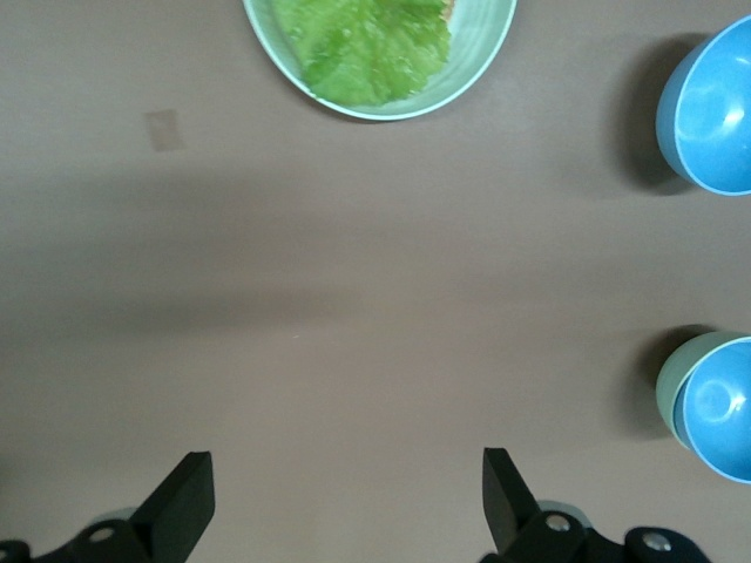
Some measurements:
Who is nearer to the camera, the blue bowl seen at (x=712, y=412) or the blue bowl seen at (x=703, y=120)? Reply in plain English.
The blue bowl seen at (x=703, y=120).
